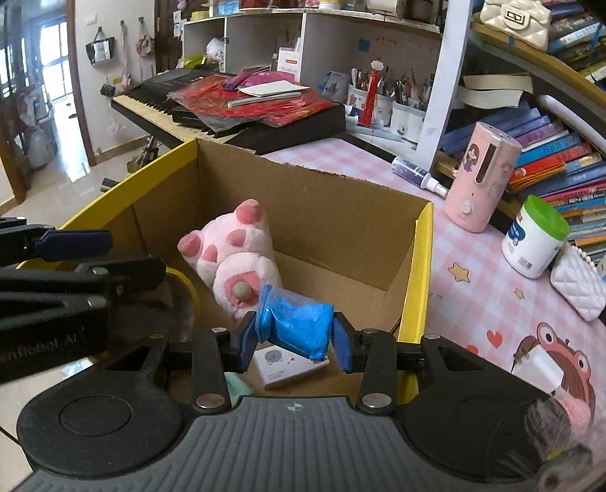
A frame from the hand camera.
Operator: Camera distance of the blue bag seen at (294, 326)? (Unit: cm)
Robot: 13.2 centimetres
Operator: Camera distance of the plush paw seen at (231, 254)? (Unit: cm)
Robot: 22.8 centimetres
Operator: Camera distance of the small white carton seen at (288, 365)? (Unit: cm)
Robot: 21.1 centimetres
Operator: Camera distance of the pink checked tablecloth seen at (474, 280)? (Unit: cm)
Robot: 31.9 centimetres
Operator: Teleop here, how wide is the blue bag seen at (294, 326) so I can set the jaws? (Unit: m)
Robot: 0.037 metres
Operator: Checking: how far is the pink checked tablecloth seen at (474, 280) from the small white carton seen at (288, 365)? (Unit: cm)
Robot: 27.2 centimetres
